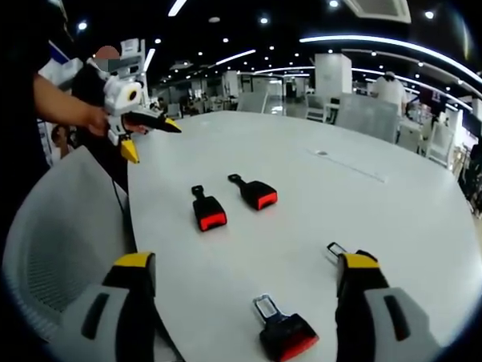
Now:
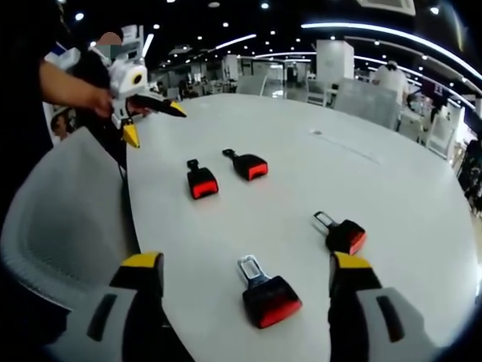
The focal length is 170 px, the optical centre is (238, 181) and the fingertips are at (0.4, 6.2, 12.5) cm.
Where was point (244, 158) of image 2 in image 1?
[252, 185]
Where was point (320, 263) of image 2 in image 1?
[334, 295]
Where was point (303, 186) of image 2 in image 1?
[312, 214]
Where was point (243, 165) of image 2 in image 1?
[251, 193]
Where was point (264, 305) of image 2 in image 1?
[282, 342]
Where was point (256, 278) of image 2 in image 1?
[273, 316]
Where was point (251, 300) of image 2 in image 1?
[269, 338]
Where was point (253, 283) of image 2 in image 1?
[270, 323]
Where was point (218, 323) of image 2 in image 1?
[236, 360]
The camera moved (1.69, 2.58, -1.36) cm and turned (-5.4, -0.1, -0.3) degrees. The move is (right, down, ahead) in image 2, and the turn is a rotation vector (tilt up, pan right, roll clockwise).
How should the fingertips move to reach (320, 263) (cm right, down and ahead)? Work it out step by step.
Match in image 1: (334, 295)
Lens distortion: too large to triangulate
Estimated depth ≈ 18.4 cm
Right of the camera ≈ 10.7 cm
Down from the camera ≈ 10.8 cm
Offset = (right, down, depth) − fingertips = (10.7, 10.8, 18.4) − (0.4, 6.2, 12.5) = (10.3, 4.6, 5.9) cm
Between the fingers? no
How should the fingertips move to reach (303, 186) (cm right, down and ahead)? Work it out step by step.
Match in image 1: (312, 214)
Lens distortion: too large to triangulate
Estimated depth ≈ 31.8 cm
Right of the camera ≈ 12.7 cm
Down from the camera ≈ 0.9 cm
Offset = (right, down, depth) − fingertips = (12.7, 0.9, 31.8) − (0.4, 6.2, 12.5) = (12.3, -5.3, 19.3) cm
Between the fingers? no
